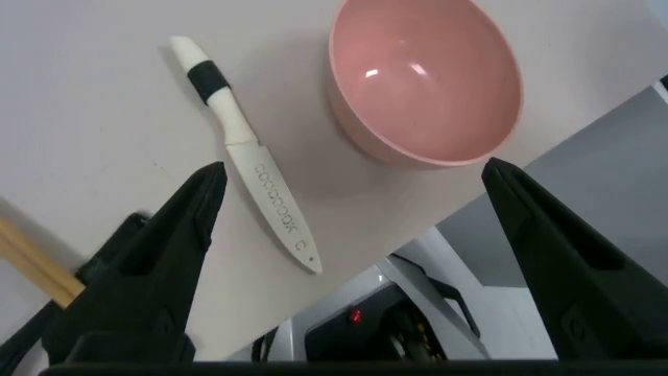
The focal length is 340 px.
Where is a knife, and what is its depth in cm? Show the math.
Position in the image: (251, 157)
Edge pixels: (187, 38), (311, 269)
Size in pixels = sqrt((311 - 187)**2 + (269 - 38)**2) = 262 px
Physical size ~ 20.7 cm
Distance = focal length * physical size / size in pixels = 340 * 20.7 / 262 = 26.9 cm
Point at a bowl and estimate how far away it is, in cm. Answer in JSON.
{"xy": [424, 77], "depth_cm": 30.7}
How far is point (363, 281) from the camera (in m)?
0.86
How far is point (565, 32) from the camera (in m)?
0.41
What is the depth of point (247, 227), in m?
0.26
